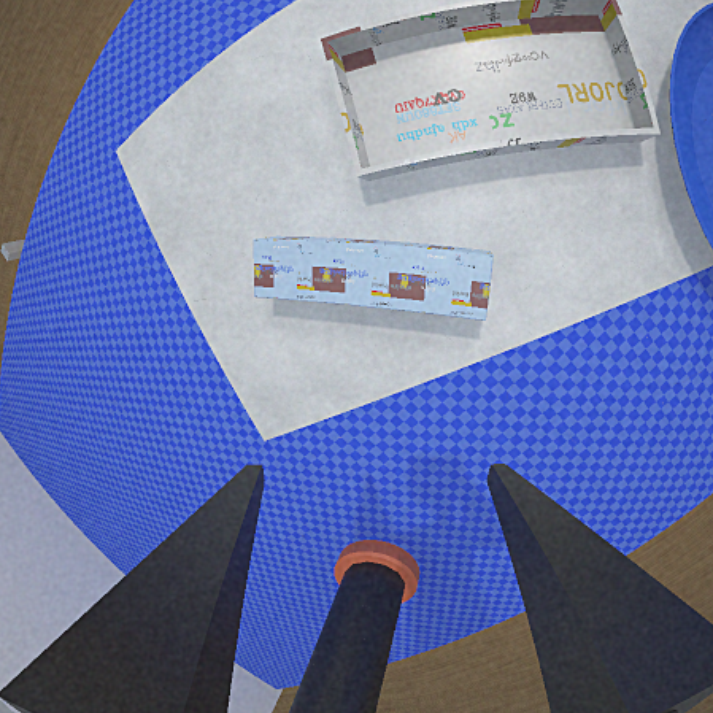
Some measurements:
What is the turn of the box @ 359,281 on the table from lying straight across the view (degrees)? 2 deg
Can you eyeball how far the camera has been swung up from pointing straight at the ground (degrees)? 24 deg
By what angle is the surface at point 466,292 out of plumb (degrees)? 90 deg
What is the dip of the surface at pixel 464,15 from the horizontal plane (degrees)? 89 deg
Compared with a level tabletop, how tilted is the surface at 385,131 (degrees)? 0 deg
